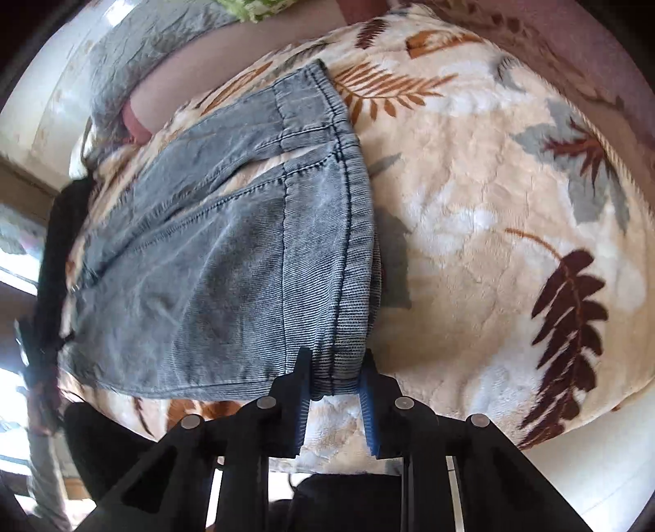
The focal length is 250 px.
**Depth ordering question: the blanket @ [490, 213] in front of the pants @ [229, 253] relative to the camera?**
Yes

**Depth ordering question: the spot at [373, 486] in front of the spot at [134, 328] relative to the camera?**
Yes

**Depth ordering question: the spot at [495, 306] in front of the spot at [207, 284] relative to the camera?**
Yes

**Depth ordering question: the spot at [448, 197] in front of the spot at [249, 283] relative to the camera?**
Yes

